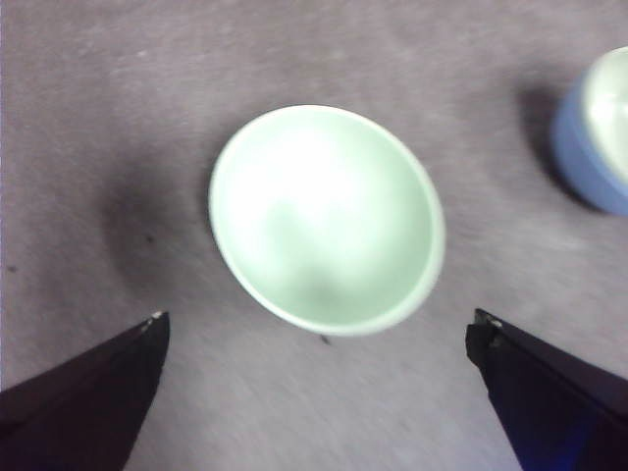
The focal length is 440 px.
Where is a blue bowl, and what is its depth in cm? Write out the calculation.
Pixel: (581, 158)
Endpoints: (588, 68), (588, 203)
Size in pixels = 203 − 68 = 135 px
True size ≈ 11.0 cm
Depth = focal length × true size / size in pixels = 440 × 11.0 / 135 = 35.9 cm
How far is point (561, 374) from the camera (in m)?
0.092
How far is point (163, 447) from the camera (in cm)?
24.1
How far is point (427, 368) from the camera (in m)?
0.299
